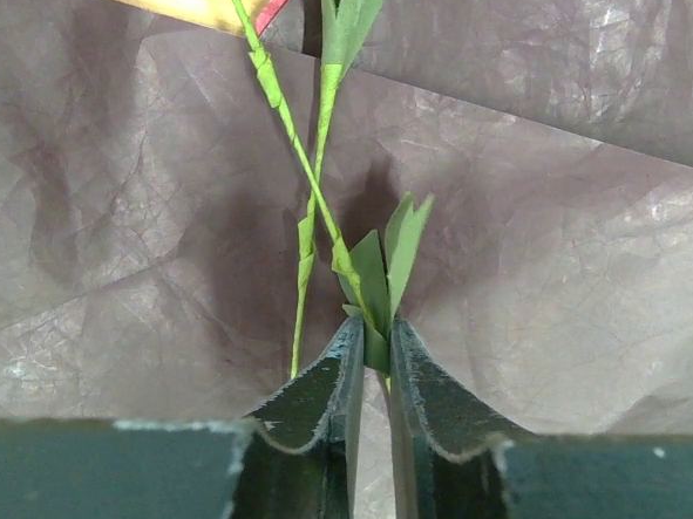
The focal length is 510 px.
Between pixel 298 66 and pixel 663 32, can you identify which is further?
pixel 663 32

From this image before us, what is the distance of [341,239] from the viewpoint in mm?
139

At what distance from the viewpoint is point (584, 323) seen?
0.476 ft

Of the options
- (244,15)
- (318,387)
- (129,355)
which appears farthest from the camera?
(129,355)

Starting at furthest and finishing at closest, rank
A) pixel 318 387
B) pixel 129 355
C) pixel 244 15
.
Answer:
pixel 129 355
pixel 244 15
pixel 318 387

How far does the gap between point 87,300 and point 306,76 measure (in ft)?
0.265

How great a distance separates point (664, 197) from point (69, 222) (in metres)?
0.153

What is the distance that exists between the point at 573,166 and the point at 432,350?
0.066 metres

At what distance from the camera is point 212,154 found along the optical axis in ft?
0.413

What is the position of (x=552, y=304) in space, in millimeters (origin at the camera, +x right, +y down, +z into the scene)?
(60, 13, 144)

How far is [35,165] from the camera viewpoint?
12.6 cm

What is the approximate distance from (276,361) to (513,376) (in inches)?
2.87

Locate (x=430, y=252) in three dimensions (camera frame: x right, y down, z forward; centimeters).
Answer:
(2.4, -0.2, 14.4)

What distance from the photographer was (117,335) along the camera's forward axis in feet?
0.458

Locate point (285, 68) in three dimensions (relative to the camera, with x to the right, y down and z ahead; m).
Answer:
(-0.014, -0.046, 0.124)

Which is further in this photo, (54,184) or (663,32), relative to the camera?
(663,32)

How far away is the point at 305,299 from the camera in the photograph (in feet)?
0.470

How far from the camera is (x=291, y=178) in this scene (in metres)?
0.132

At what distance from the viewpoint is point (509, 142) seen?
0.414 feet

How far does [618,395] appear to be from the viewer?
154 millimetres

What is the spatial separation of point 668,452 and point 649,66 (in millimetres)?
160

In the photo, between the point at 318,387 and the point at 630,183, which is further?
the point at 630,183

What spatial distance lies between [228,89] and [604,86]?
114 millimetres
